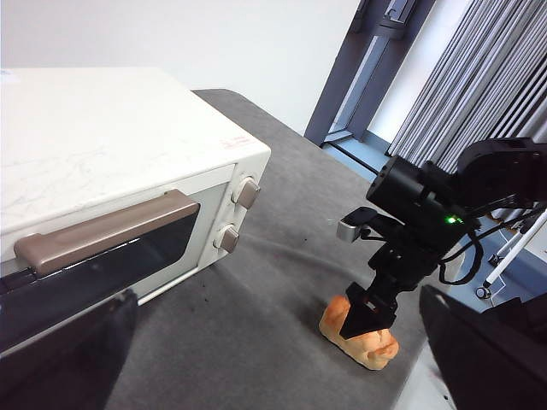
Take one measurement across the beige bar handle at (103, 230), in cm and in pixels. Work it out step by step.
Physical size ≈ 13.1 cm
Opposite edges: (25, 259), (191, 199)
Size in pixels = √((191 − 25)² + (259 − 199)²) = 177 px
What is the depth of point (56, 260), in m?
0.239
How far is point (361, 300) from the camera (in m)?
0.464
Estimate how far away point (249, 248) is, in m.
0.620
